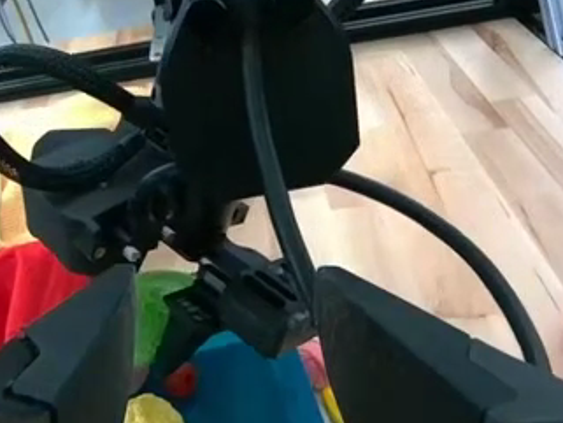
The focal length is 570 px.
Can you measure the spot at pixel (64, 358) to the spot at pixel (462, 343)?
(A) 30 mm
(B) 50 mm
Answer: B
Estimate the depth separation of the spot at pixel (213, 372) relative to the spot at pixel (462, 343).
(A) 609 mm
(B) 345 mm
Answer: B
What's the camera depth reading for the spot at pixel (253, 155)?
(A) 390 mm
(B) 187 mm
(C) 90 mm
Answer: B
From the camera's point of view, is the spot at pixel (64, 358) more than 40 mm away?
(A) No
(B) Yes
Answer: B
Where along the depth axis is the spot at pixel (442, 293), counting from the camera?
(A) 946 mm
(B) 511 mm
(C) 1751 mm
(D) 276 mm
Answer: B
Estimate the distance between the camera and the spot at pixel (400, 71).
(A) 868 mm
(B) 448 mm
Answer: A
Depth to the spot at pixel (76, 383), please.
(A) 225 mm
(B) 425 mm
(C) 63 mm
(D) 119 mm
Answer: C
